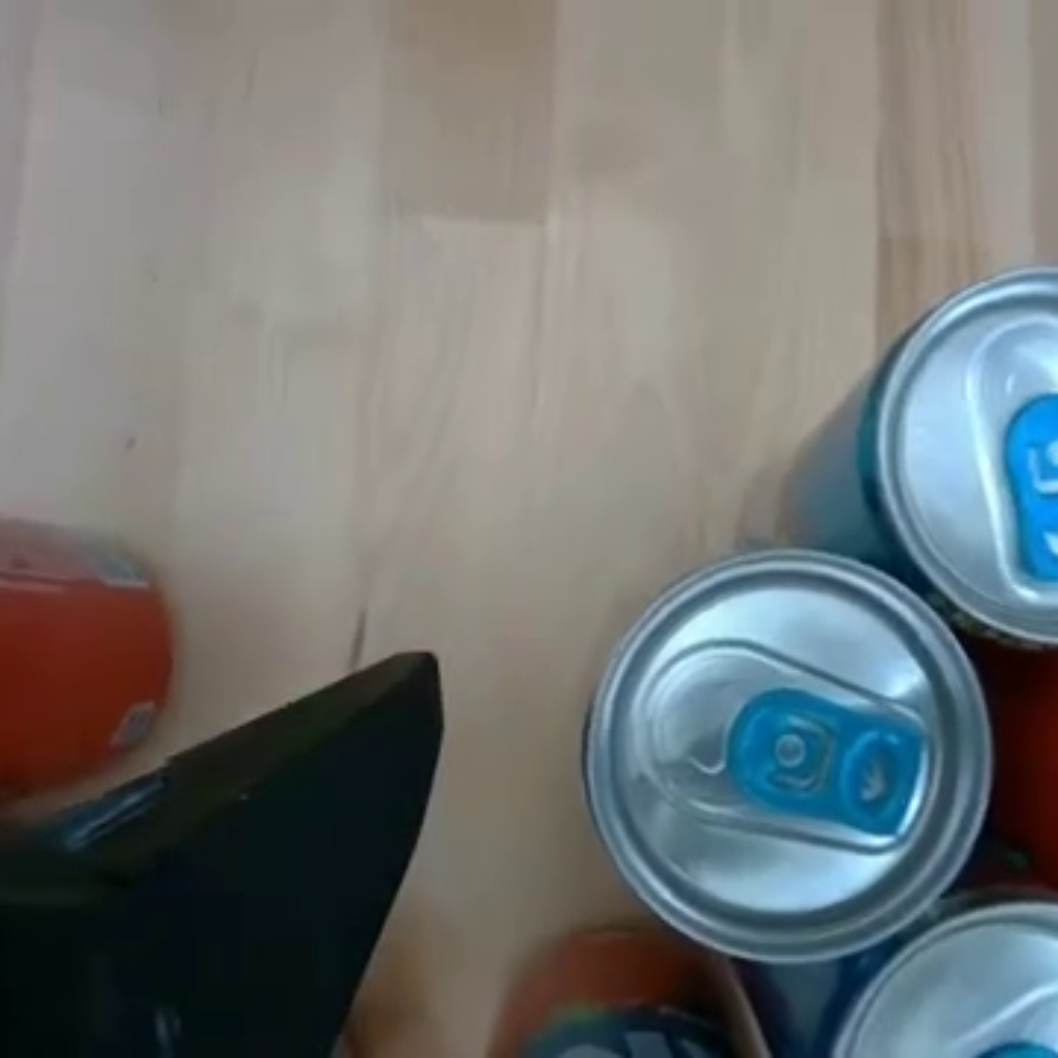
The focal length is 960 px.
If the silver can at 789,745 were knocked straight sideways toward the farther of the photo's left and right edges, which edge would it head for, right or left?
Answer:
left
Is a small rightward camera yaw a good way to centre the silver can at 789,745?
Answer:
yes
